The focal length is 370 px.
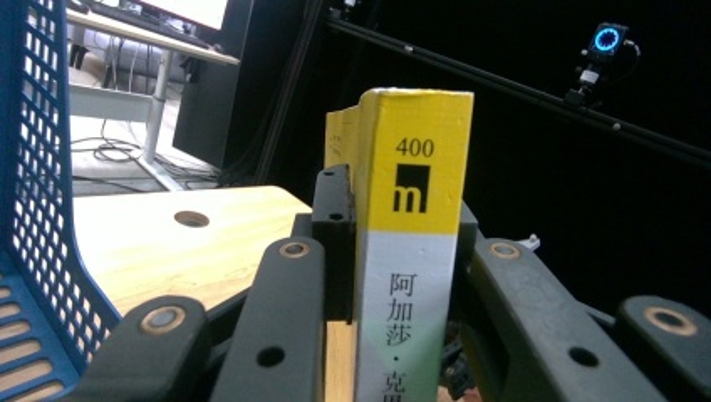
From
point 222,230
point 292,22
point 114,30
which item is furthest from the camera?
point 292,22

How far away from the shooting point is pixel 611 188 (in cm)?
107.3

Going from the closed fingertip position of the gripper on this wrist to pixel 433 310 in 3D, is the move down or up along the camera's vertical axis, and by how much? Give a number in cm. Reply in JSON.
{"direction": "down", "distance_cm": 2.7}

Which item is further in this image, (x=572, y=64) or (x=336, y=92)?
(x=336, y=92)

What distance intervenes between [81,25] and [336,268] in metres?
1.599

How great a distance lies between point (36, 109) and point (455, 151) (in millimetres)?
346

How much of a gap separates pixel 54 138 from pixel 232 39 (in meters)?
1.741

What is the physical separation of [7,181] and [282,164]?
150.4 cm

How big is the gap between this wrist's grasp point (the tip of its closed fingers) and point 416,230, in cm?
3.8

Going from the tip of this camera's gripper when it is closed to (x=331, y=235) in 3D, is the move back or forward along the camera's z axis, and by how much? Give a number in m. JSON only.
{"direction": "back", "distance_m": 0.022}

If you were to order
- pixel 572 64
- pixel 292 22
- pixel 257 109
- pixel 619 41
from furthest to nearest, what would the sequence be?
pixel 257 109
pixel 292 22
pixel 572 64
pixel 619 41

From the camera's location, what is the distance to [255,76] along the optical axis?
1.722 meters

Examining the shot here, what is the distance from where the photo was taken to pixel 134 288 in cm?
37.4

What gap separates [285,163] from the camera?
1.818 m

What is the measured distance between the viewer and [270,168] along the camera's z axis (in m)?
1.766

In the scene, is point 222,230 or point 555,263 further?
point 555,263

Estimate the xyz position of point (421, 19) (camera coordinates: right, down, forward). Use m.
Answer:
(0.248, -0.682, 1.356)

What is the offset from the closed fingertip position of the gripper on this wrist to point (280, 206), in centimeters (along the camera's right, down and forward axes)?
(-14.4, 1.5, 57.6)

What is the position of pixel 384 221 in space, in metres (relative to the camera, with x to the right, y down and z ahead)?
(0.006, 0.004, 0.071)

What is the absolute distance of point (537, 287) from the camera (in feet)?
0.212

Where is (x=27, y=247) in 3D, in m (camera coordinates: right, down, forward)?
(-0.289, 0.041, 0.319)

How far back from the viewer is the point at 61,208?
267 millimetres

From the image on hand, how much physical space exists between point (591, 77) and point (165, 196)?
3.756 ft

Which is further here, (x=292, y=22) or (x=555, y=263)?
(x=292, y=22)

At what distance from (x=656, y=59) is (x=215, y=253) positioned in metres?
1.234

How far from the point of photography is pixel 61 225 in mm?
275

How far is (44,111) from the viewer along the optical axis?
0.272 meters
